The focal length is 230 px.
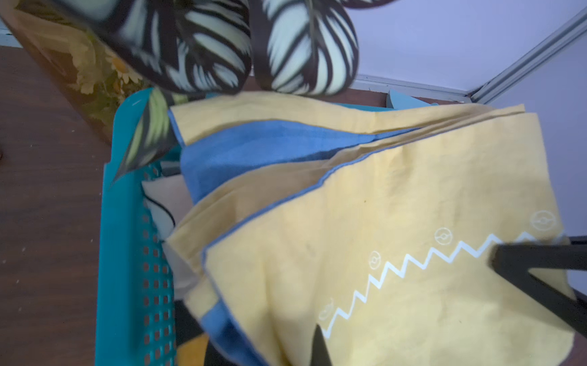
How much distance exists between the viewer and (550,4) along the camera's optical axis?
397 millimetres

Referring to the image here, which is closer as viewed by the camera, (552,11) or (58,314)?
(58,314)

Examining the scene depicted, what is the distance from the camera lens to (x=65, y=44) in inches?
6.11

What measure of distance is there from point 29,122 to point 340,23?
33.1 centimetres

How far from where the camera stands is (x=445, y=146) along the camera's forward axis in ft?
0.522

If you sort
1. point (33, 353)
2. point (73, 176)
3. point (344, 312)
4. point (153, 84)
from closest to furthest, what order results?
1. point (153, 84)
2. point (344, 312)
3. point (33, 353)
4. point (73, 176)

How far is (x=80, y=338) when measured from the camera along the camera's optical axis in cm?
19.3

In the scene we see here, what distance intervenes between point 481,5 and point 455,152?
0.388 meters

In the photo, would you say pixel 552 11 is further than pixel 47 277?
Yes

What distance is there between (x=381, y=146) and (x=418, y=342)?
0.128 meters

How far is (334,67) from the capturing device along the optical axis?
0.094 m

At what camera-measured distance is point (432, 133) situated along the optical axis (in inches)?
6.34

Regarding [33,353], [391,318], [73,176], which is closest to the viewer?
[391,318]

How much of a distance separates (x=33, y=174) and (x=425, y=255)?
14.18 inches

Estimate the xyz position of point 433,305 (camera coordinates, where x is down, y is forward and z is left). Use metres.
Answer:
(0.081, 0.156, -0.099)

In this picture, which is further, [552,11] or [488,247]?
[552,11]

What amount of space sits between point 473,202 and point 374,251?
81mm

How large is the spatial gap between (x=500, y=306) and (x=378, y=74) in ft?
1.411

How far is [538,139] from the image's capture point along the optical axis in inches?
5.93

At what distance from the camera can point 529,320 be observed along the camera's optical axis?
14.7 cm

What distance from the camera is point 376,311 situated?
143 millimetres

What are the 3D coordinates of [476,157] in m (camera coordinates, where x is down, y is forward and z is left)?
(-0.017, 0.159, -0.131)

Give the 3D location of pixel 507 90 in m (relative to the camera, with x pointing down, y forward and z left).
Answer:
(-0.211, 0.544, -0.519)
